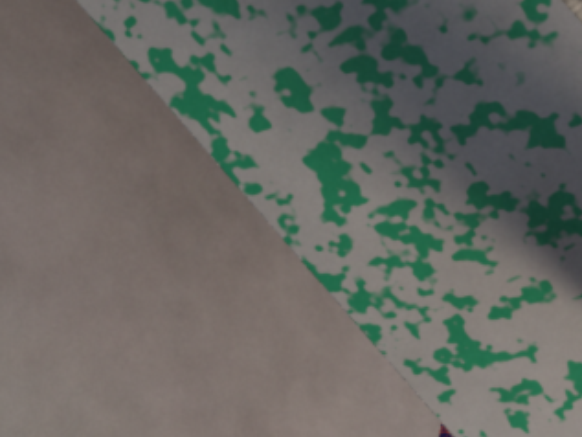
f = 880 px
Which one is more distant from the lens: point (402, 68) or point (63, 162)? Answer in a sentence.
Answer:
Point (63, 162) sits farther back.
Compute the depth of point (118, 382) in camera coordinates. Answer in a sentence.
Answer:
The depth is 39.4 centimetres.
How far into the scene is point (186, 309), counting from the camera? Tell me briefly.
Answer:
Approximately 44.2 centimetres.
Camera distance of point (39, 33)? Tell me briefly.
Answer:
Roughly 44.1 centimetres from the viewpoint.
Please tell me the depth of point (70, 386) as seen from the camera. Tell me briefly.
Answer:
Estimated at 37.5 centimetres.
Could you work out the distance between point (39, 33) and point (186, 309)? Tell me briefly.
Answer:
approx 15.1 centimetres
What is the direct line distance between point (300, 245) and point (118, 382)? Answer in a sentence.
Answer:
The distance is about 12.6 centimetres.
